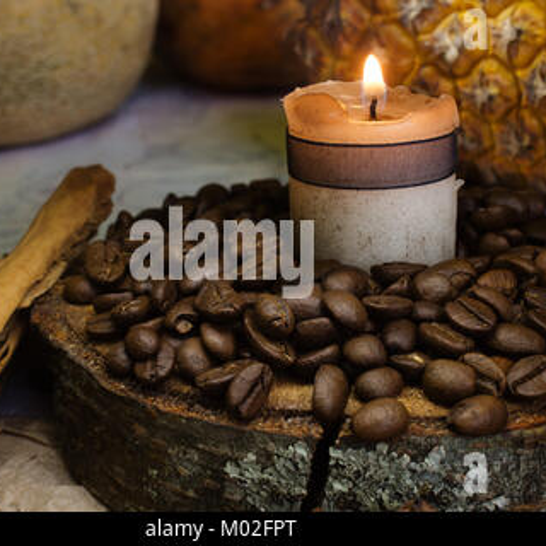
Width-wise, the lit candle comes in at 1.8 inches.
The longest visible dimension of the roasted coffee bean at column 478, row 415 is 0.5 inches.
The true width of the roasted coffee bean at column 478, row 415 is 0.3 inches.
The photo places the roasted coffee bean at column 478, row 415 at a depth of 11.0 inches.
